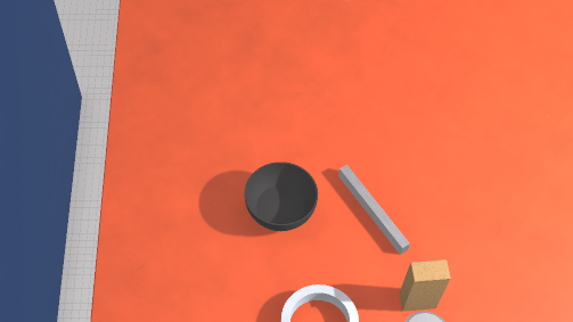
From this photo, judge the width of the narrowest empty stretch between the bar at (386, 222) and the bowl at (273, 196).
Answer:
5.2 cm
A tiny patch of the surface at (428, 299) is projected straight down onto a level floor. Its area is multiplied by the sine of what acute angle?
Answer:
0 degrees
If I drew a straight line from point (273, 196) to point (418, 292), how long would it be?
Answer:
25.1 cm
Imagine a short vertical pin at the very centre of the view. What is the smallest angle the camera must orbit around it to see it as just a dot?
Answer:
33 degrees
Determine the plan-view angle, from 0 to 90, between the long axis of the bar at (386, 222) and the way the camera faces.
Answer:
36 degrees
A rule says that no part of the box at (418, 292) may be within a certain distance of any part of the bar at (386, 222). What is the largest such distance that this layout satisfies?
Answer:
5.6 cm
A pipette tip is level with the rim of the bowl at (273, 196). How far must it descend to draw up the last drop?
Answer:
3.7 cm
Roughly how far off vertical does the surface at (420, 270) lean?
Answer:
90 degrees
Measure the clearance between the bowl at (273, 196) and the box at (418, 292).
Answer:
15.1 cm
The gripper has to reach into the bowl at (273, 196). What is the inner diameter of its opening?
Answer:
9.5 cm
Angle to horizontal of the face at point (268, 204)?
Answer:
0 degrees
